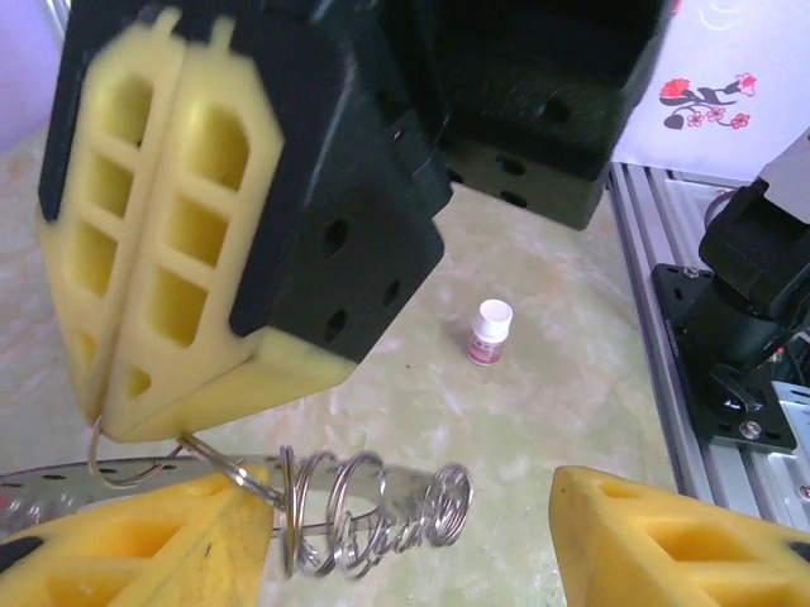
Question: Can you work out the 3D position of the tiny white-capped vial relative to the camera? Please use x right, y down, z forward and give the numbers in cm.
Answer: (6.4, 1.7, 37.3)

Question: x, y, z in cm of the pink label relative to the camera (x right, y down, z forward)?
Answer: (6.1, 4.0, 39.4)

